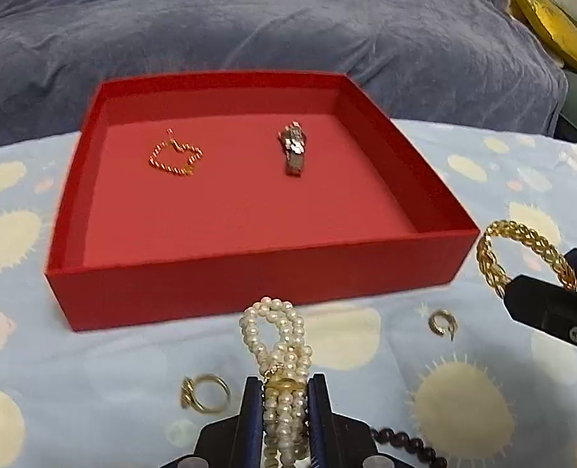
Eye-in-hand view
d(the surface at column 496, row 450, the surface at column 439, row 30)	1.050 m
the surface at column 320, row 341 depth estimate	0.211 m
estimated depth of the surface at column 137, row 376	0.181 m
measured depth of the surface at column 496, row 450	0.170 m
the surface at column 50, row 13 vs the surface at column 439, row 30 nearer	the surface at column 50, row 13
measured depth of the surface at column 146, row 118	0.363 m
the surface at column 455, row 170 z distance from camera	0.381 m
